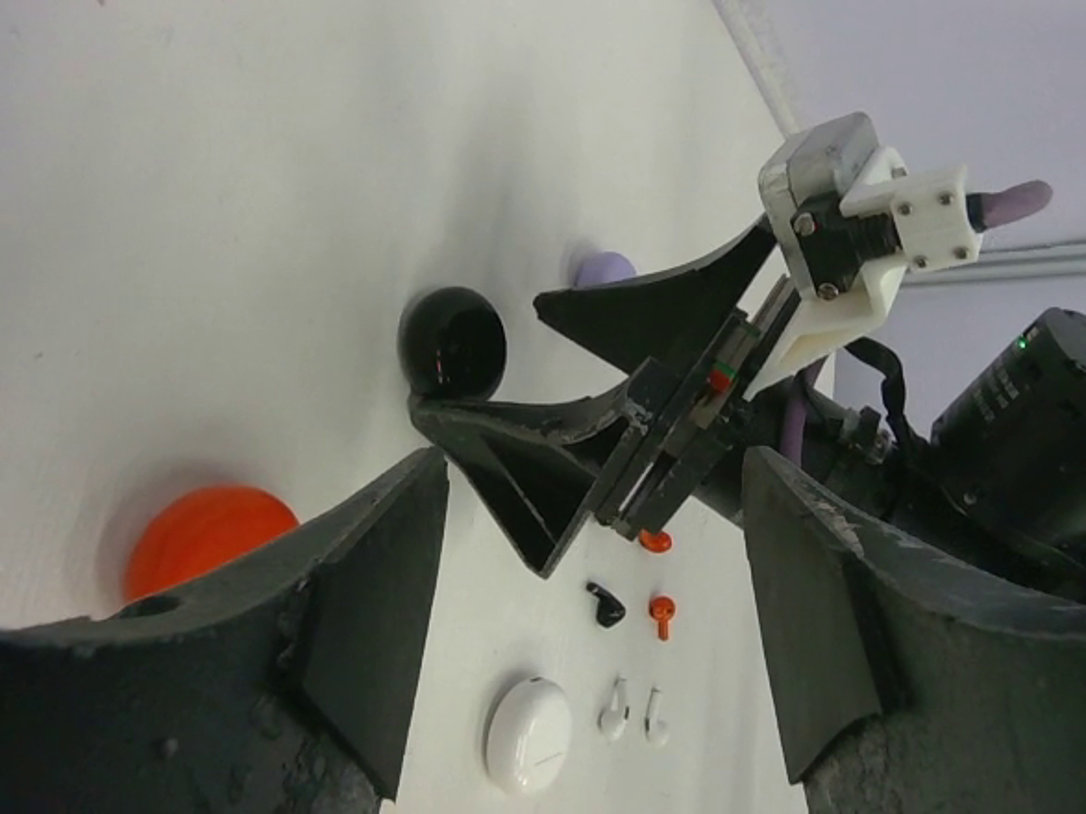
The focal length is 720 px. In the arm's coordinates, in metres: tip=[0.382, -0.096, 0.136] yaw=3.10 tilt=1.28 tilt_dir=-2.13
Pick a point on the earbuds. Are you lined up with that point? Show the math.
Earbuds: pixel (661, 613)
Spot straight below the gripper: (230, 458)
Offset right in the image ~ 0.284 m
Offset up in the image ~ -0.101 m
Image right, in the arm's axes = (cos(yaw), sin(yaw)) = (cos(3.10), sin(3.10)) = (-0.999, 0.042)
Image up, in the arm's axes = (-sin(yaw), cos(yaw)) = (-0.042, -0.999)
Move = offset right * image right + offset up * image up = 0.284 * (-0.999, 0.042) + (-0.101) * (-0.042, -0.999) = (-0.279, 0.113) m
New position = tip + move = (0.382, -0.096) + (-0.279, 0.113) = (0.103, 0.017) m
Length of the move = sqrt((-0.279)**2 + 0.113**2) = 0.301 m
Lined up (within 0.02 m)? 0.301 >= 0.02, so no
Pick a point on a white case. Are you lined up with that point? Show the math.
White case: pixel (530, 735)
Spot straight below the gripper: (230, 458)
Offset right in the image ~ 0.134 m
Offset up in the image ~ -0.122 m
Image right, in the arm's axes = (cos(yaw), sin(yaw)) = (cos(3.10), sin(3.10)) = (-0.999, 0.042)
Image up, in the arm's axes = (-sin(yaw), cos(yaw)) = (-0.042, -0.999)
Move = offset right * image right + offset up * image up = 0.134 * (-0.999, 0.042) + (-0.122) * (-0.042, -0.999) = (-0.129, 0.128) m
New position = tip + move = (0.382, -0.096) + (-0.129, 0.128) = (0.253, 0.032) m
Length of the move = sqrt((-0.129)**2 + 0.128**2) = 0.182 m
Lined up (within 0.02 m)? 0.182 >= 0.02, so no
